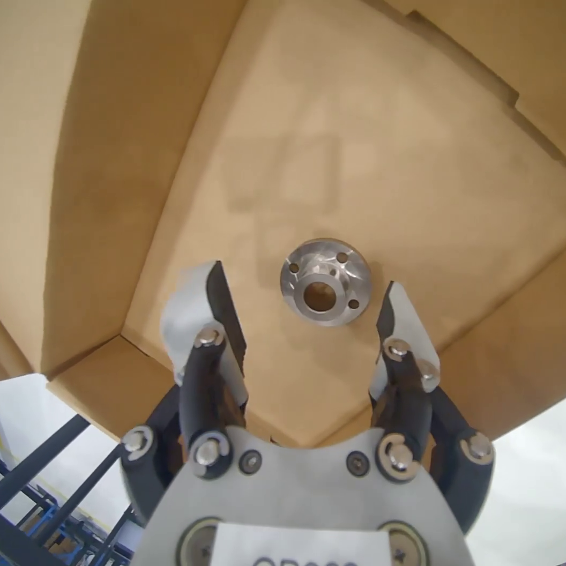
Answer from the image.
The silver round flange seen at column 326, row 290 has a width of 5 cm.
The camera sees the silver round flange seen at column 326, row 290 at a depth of 15 cm.
